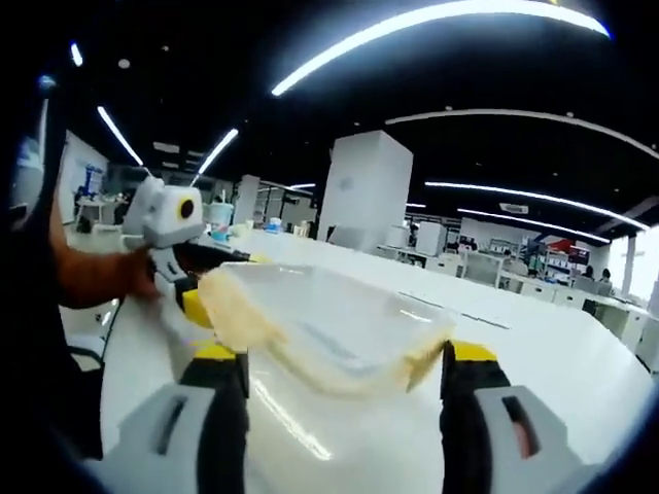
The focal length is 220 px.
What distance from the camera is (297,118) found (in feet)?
10.584

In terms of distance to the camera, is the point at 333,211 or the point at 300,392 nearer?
the point at 300,392

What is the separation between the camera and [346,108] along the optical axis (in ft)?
9.040

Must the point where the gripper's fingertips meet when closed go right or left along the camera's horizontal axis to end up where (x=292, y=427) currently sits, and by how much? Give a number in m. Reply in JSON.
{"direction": "left", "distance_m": 0.044}

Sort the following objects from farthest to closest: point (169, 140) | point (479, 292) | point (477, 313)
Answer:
point (169, 140) → point (479, 292) → point (477, 313)

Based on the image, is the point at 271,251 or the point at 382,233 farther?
the point at 382,233

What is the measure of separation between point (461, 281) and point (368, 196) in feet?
8.002

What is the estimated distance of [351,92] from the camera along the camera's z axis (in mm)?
2340

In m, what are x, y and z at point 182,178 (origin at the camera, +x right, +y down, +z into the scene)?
(-4.797, -2.164, 5.033)

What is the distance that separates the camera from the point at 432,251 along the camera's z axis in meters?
2.458

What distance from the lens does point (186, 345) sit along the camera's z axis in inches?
6.29

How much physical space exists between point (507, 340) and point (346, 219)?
316.3 centimetres

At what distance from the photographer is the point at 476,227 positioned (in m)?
5.333

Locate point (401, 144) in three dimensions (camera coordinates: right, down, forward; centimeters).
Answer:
(108.3, -189.7, 347.9)

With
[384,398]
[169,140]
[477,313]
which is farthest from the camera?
[169,140]

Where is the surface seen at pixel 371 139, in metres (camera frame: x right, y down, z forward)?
(0.486, -1.770, 3.138)

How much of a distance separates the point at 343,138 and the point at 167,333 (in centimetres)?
396.0

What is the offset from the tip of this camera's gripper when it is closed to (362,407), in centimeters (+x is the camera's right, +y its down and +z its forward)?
(0.6, 7.1, 1.2)

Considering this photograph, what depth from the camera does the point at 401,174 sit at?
3524 millimetres

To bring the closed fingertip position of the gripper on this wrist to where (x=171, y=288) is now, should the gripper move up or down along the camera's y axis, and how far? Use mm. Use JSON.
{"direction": "up", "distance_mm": 21}

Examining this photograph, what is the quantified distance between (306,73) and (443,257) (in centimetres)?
267.1

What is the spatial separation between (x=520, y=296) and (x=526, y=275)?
2.135 metres

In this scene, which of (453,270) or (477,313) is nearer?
(477,313)

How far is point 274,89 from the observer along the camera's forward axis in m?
2.143

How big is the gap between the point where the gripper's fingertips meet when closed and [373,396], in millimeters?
78

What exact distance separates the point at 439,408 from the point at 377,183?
3.266 m

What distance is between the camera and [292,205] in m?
5.315
